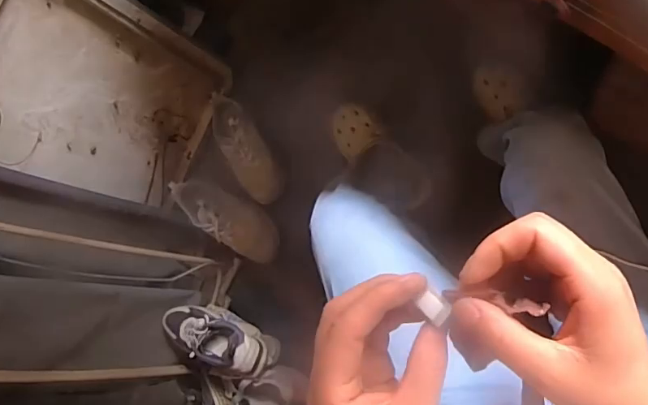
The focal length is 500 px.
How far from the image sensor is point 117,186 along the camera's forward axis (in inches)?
43.26

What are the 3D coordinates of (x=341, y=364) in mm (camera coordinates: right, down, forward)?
(6, 79, 239)

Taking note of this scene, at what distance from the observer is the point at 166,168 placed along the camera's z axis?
1219 millimetres

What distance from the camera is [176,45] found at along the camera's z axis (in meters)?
1.067

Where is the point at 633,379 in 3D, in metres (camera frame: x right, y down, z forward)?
(0.143, 0.088, 0.196)

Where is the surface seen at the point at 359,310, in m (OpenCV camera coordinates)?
(0.016, 0.052, 0.240)

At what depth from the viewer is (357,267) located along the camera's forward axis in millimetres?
557

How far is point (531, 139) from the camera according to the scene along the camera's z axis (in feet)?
1.659

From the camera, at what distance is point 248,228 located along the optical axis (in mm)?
1178

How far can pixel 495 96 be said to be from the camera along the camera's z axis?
97.7cm

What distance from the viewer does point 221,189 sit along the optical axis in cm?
117.1

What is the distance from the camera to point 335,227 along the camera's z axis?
582 millimetres
